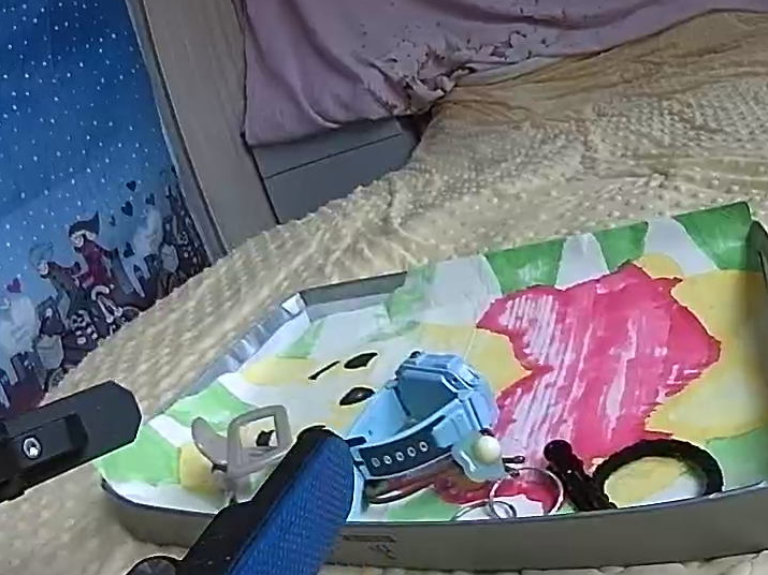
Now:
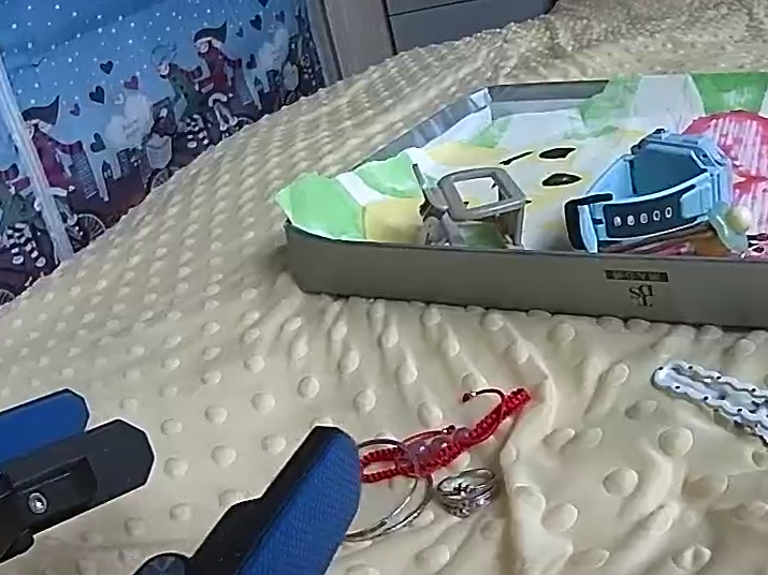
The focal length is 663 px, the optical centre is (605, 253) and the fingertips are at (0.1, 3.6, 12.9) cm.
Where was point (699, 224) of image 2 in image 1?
[451, 456]
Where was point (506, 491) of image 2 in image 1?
out of view
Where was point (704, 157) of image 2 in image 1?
[454, 380]
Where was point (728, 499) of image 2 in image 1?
out of view
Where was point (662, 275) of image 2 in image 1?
[390, 539]
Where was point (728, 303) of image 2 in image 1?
[469, 552]
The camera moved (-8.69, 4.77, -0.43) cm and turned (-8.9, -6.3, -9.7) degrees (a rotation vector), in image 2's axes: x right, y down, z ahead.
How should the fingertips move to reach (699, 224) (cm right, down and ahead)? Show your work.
In image 1: (451, 456)
Lens distortion: small
Without the rotation = (451, 456) rotated by (8.9, 6.3, 9.7) degrees = (508, 324)
Parallax in x = 508 - 699 = -191 px
Pixels from centre = 508 - 605 = -97 px
Depth = (focal length * move right - pixels from centre * move ahead) / parallax = (663 * (-8.69) - (-97) * (-0.43)) / (-191) = (-5761.47 - 41.71) / (-191) = -5803.18 / (-191) = 30.4 cm
Right of the camera = (x - centre x) * depth / focal length = (699 - 605) * 30.4 / 663 = 4.3 cm
Down from the camera = (y - centre y) * depth / focal length = (224 - 253) * 30.4 / 663 = -1.3 cm
Offset = (right, down, depth) - fingertips = (4.3, -1.3, 30.4) - (0.1, 3.6, 12.9) = (4.2, -4.9, 17.5) cm
Between the fingers? no
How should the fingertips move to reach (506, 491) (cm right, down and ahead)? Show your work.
In image 1: out of view, so can't triangulate
Depth by eye: about 19.7 cm
Right of the camera: about -3.1 cm
Down from the camera: about 7.5 cm
Offset = (right, down, depth) - fingertips = (-3.1, 7.5, 19.7) - (0.1, 3.6, 12.9) = (-3.2, 3.9, 6.8) cm
Between the fingers? no
